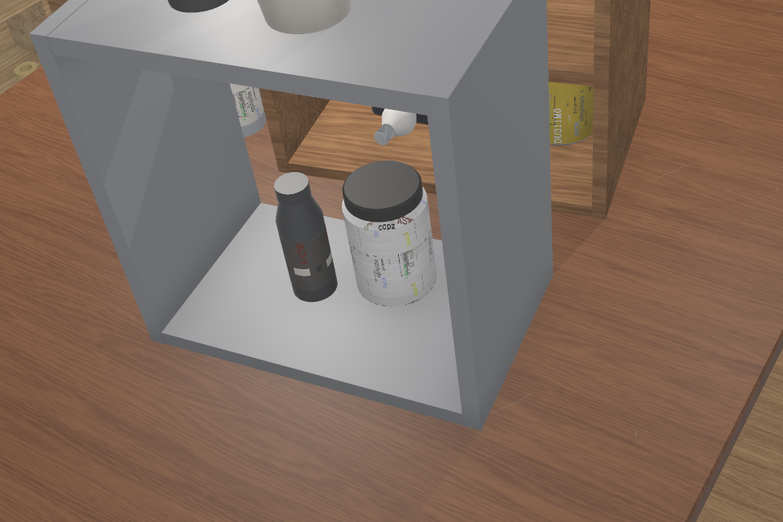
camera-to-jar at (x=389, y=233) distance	90.7 centimetres
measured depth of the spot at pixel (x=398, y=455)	87.4 centimetres
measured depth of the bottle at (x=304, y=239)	94.0 centimetres
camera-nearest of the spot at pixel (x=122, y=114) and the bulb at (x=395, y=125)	The spot at pixel (x=122, y=114)
